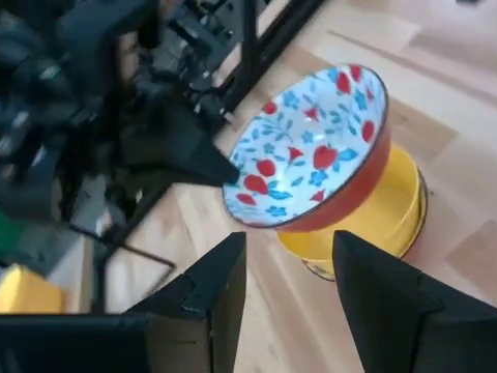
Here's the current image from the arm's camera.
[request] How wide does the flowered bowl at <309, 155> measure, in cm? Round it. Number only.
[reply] 11
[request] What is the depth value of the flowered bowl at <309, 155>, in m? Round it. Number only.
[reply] 0.24
